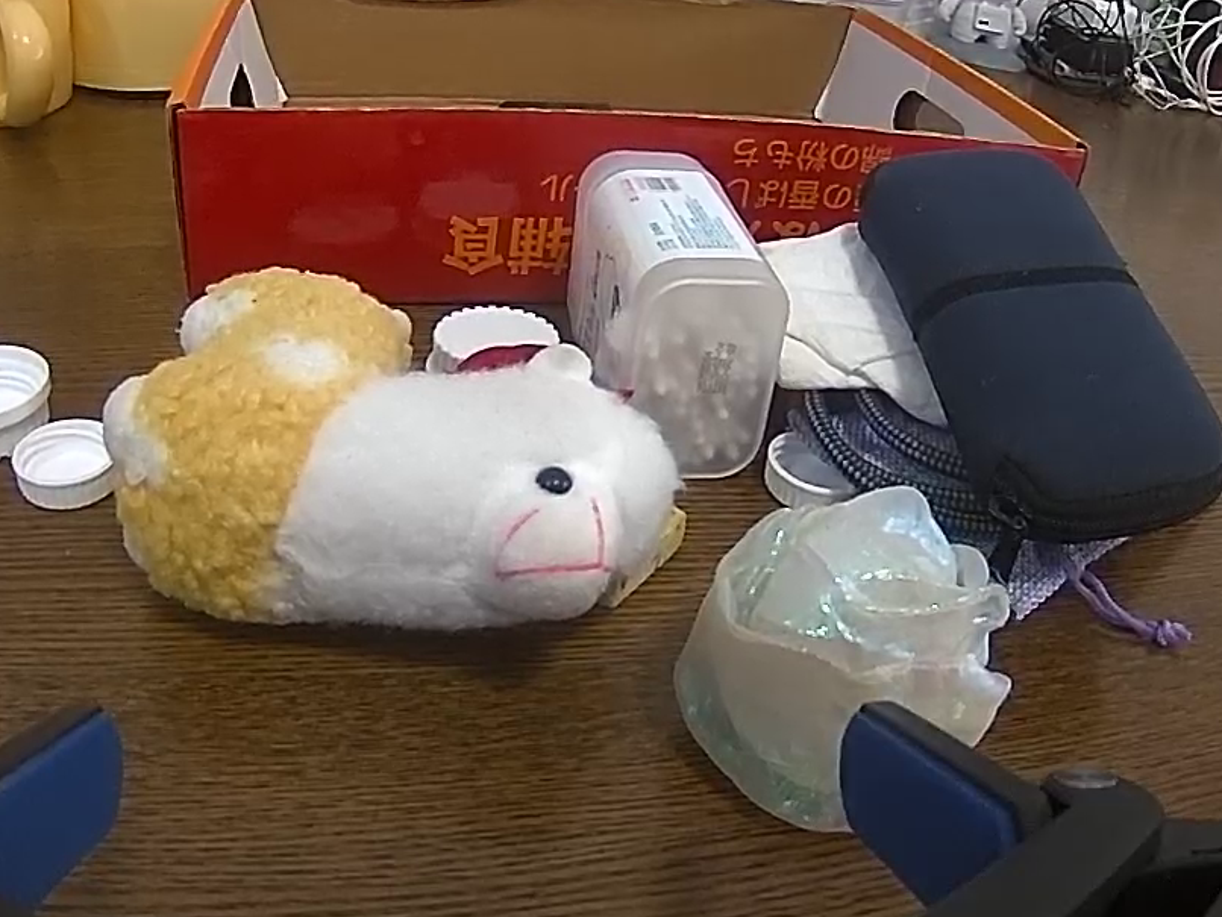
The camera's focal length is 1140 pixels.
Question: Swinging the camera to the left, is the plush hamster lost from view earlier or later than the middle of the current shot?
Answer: Later.

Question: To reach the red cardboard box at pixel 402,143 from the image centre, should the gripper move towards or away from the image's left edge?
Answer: Towards.

